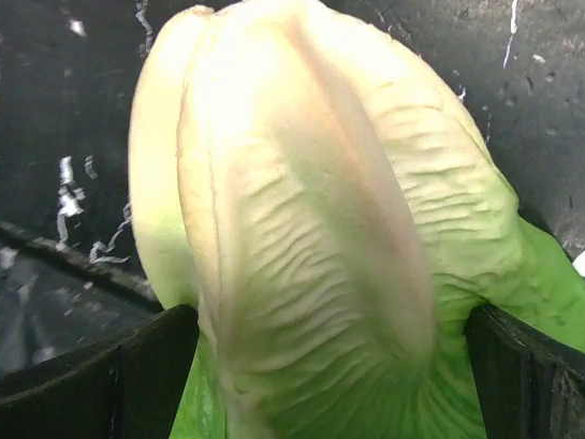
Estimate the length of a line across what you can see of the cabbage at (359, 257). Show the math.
Physical size ≈ 13.2 cm
Edges: (145, 270), (558, 246)
Size in the image = sqrt((558 - 145)^2 + (270 - 246)^2) = 414 px
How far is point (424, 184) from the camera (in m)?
0.13
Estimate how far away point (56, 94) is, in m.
0.19
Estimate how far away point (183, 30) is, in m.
0.12
